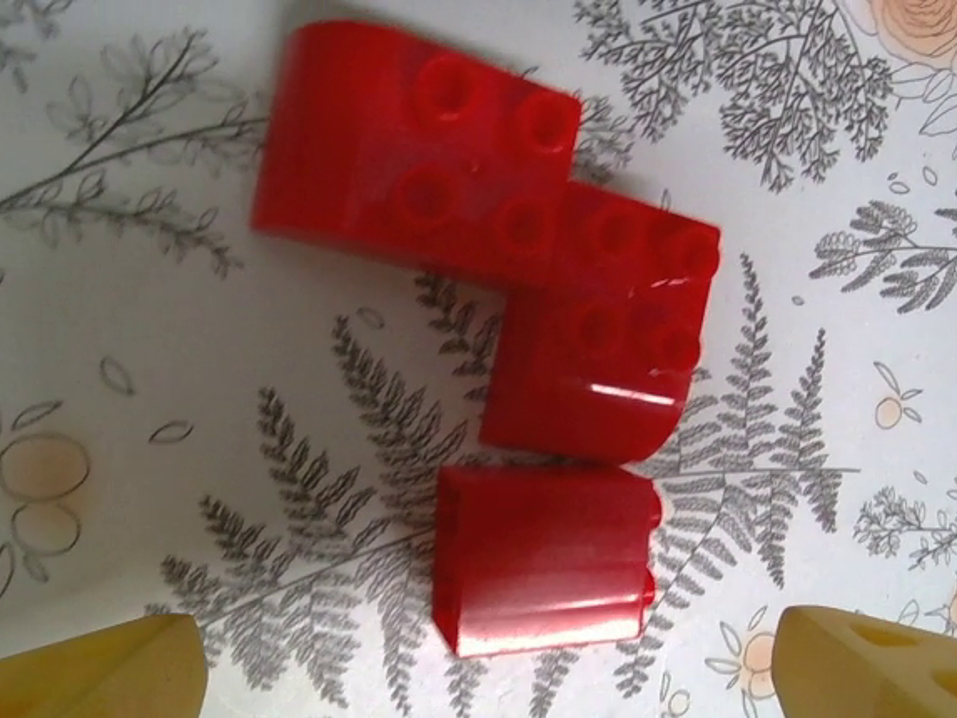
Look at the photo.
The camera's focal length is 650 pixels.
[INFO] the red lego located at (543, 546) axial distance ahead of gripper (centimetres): 2.4
